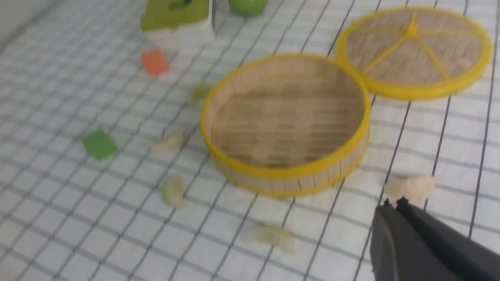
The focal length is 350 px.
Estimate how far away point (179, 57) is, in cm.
68.5
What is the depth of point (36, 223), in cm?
52.1
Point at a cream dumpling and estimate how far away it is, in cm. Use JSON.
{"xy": [410, 188], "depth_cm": 41.8}
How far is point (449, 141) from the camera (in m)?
0.45
